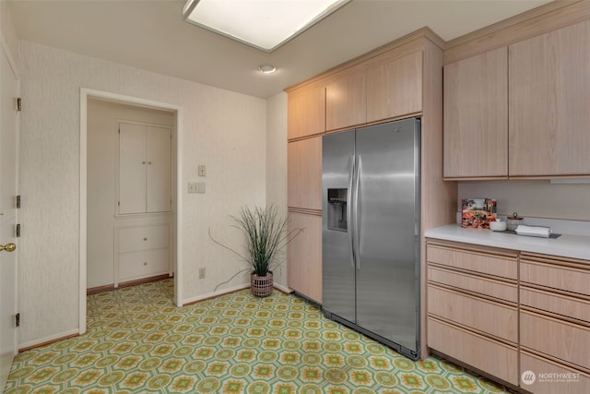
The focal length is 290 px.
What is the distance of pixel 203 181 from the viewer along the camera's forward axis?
320cm

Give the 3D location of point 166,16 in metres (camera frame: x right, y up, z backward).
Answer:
(-0.85, 1.20, -1.89)

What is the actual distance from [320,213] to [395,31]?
1.66 metres

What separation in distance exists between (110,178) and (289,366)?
3091 mm

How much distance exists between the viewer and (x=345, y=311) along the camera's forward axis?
2582 millimetres

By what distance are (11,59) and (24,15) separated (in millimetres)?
305

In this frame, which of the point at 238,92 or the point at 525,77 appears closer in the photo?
the point at 525,77

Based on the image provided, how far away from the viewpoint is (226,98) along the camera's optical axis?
335 cm

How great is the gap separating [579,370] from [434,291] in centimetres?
78

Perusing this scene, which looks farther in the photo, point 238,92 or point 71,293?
point 238,92

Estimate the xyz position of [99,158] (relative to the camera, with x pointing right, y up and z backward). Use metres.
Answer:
(-2.39, 0.47, -3.47)

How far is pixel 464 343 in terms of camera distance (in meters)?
1.93

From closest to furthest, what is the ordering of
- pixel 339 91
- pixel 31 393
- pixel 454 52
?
pixel 31 393
pixel 454 52
pixel 339 91

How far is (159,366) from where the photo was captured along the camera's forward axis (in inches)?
80.1

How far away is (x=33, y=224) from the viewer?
227 cm

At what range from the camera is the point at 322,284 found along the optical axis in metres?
2.86

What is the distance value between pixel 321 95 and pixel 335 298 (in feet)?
6.51

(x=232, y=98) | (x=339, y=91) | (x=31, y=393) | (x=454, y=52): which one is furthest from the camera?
(x=232, y=98)

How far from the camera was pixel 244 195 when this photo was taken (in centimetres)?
353

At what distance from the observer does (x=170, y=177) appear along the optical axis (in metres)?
4.02

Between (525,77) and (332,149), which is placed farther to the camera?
(332,149)

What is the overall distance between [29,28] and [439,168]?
319 cm

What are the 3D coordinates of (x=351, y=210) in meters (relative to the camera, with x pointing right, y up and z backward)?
(0.49, -0.12, -2.45)
